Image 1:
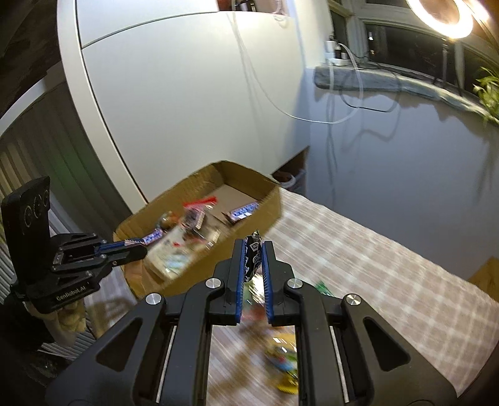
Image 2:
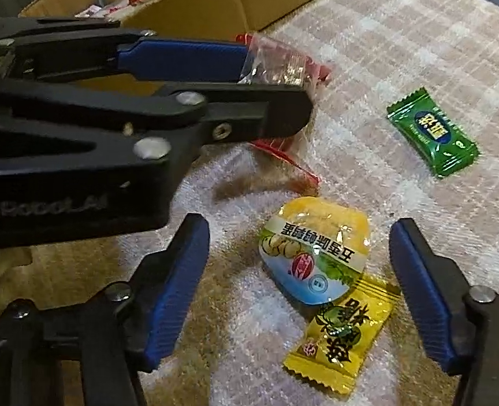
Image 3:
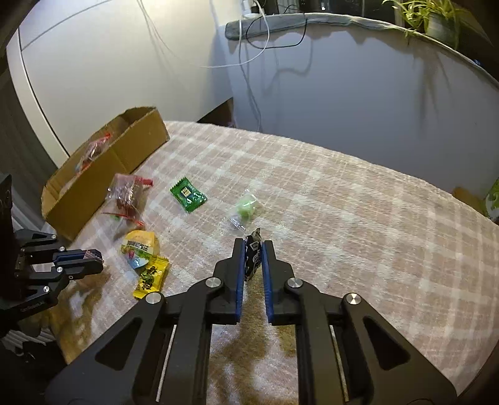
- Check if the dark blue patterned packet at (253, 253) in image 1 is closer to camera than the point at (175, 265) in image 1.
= Yes.
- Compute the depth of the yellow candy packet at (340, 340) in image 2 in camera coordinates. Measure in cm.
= 12.0
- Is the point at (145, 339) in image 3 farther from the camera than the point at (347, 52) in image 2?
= No.
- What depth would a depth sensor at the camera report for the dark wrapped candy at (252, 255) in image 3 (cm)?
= 12.7
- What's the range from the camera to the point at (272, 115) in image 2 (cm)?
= 11.4
